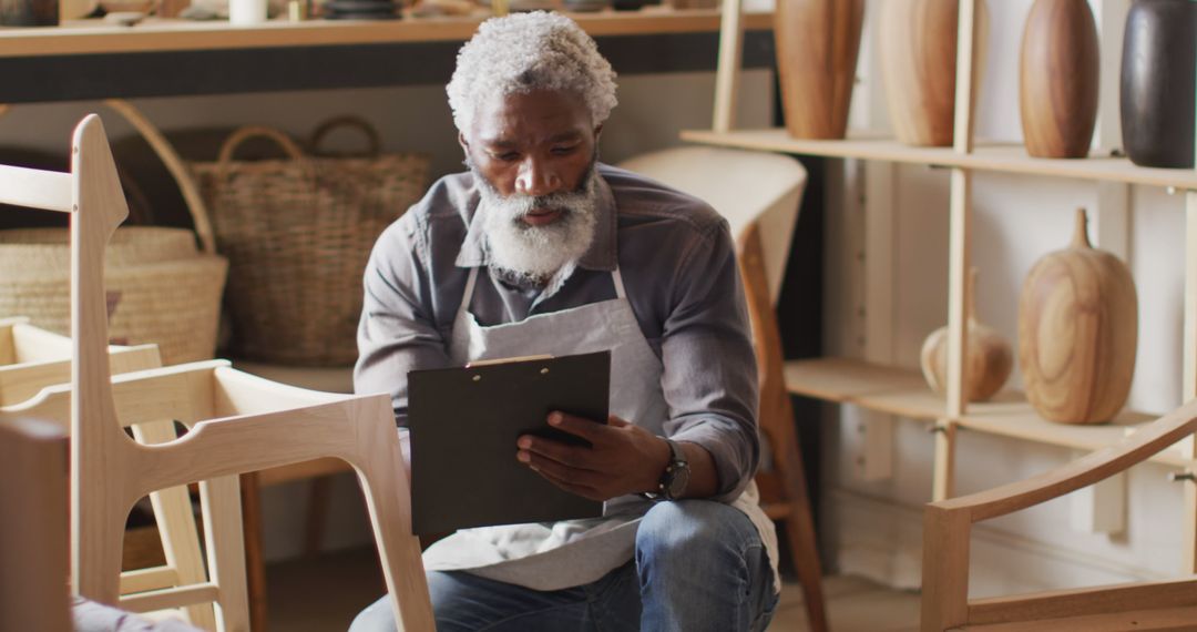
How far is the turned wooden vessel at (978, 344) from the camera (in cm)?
292.4
